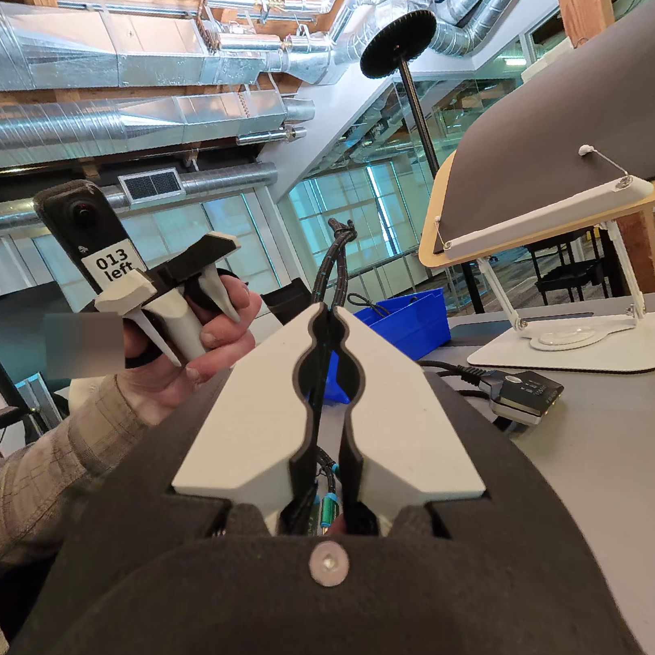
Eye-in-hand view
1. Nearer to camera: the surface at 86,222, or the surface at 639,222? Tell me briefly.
Closer: the surface at 86,222
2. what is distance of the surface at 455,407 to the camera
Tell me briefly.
Depth: 0.08m.
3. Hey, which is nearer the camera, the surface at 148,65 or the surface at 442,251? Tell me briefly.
It's the surface at 442,251.
